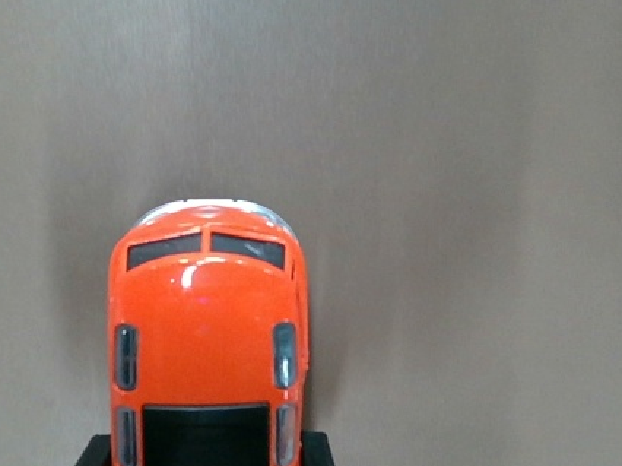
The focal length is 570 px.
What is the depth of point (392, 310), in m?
0.175
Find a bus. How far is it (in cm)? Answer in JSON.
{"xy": [206, 275], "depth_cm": 12.2}
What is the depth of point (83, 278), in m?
0.173
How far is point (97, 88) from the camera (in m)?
0.169
